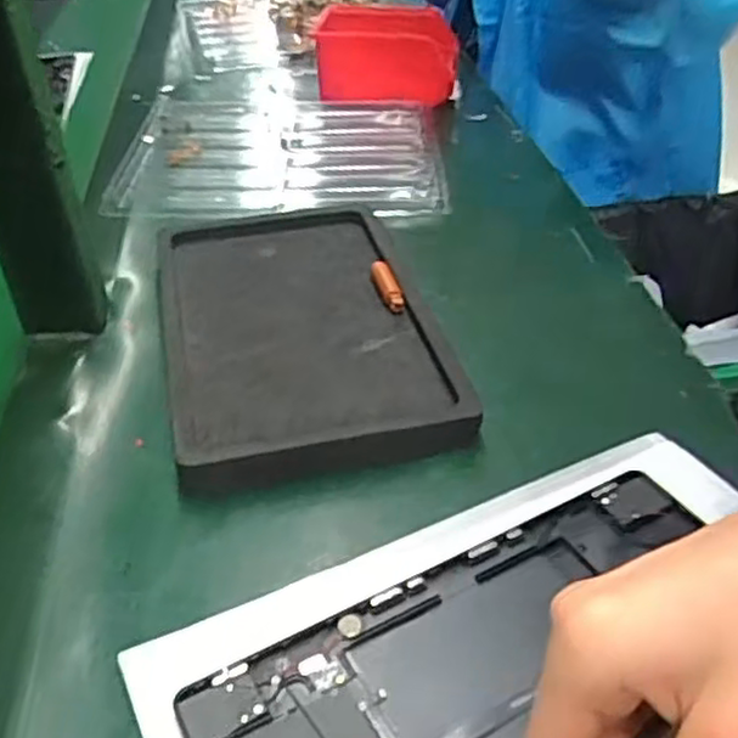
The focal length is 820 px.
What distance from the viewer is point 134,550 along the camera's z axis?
0.377m

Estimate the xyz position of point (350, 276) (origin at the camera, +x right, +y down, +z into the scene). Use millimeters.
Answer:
(-12, -61, 543)

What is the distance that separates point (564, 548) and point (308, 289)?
248 millimetres

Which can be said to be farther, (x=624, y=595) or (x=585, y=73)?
(x=585, y=73)

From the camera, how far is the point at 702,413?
1.431 feet

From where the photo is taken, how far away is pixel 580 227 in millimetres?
612

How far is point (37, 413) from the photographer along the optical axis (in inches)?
17.40

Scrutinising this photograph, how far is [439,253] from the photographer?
59.0cm

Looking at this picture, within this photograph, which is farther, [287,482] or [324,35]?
[324,35]

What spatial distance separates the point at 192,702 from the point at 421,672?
0.088 m

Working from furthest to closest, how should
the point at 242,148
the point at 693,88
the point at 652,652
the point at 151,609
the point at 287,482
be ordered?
the point at 693,88 → the point at 242,148 → the point at 287,482 → the point at 151,609 → the point at 652,652

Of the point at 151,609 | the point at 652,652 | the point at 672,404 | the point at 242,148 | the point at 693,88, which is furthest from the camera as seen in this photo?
the point at 693,88

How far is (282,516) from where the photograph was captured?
0.393 meters

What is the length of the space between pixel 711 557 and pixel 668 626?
0.031 meters

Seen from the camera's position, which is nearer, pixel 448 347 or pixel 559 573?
pixel 559 573

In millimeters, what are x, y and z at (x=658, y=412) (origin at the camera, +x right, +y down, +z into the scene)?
(154, 23, 440)

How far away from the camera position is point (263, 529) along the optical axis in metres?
0.387

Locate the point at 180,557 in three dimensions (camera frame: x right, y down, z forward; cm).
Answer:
(-8.7, 8.6, 37.4)

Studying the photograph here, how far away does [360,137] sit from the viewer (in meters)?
0.752

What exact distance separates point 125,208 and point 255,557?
0.364m

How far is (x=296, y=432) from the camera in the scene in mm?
416

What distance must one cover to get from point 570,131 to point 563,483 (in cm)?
63.7

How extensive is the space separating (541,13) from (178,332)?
0.594 metres
